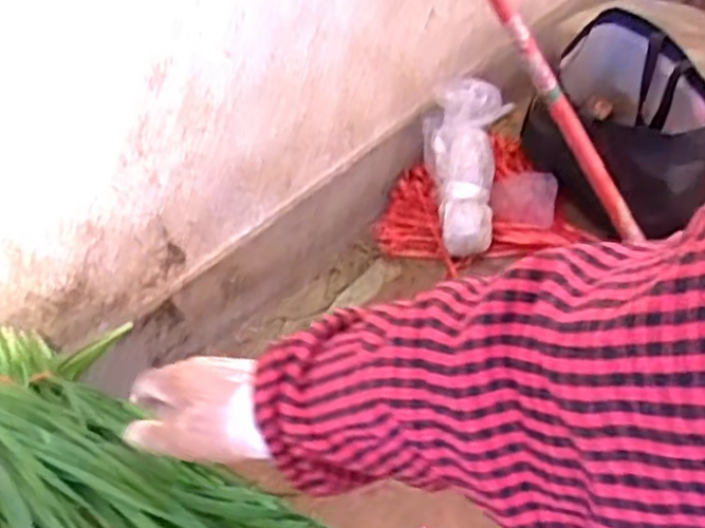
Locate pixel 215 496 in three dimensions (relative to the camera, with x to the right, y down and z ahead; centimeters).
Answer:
(-11.2, 19.1, 62.8)

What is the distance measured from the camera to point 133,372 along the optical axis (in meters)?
1.033

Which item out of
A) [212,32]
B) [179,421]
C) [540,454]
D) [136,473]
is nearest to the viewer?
[540,454]

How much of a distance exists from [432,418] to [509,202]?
0.904 m

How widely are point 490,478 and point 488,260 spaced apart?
89.9 cm

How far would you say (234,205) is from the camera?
3.524 ft

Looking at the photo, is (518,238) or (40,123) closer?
(40,123)

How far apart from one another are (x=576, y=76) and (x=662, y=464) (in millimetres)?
1090

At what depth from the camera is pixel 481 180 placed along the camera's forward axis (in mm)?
1188

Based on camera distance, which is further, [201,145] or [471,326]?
[201,145]

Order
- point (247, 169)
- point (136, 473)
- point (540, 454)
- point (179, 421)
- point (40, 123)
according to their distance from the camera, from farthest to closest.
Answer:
1. point (247, 169)
2. point (40, 123)
3. point (136, 473)
4. point (179, 421)
5. point (540, 454)

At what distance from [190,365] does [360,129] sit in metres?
0.754

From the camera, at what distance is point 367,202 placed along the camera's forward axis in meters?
1.338

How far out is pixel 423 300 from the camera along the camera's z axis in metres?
0.395

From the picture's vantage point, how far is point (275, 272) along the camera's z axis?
116.7cm

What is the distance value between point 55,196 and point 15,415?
291 mm

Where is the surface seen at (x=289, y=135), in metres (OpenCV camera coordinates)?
(-0.091, -0.184, 1.096)

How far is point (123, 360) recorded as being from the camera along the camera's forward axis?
3.363 ft

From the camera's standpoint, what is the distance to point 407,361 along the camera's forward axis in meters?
0.387

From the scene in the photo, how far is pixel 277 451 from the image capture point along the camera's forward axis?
0.461 meters

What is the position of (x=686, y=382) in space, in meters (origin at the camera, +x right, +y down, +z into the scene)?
(0.110, 0.039, 0.246)

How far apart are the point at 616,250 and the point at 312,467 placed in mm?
232
